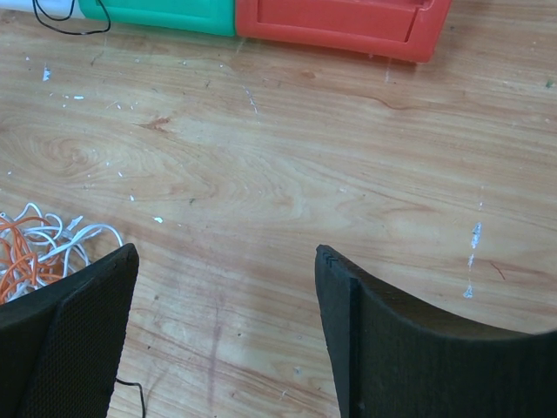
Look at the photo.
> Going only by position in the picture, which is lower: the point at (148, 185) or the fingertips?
the fingertips
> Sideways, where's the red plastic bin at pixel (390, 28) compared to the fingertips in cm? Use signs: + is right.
8.9
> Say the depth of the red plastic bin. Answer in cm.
21.0
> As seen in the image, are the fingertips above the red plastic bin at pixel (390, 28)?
no
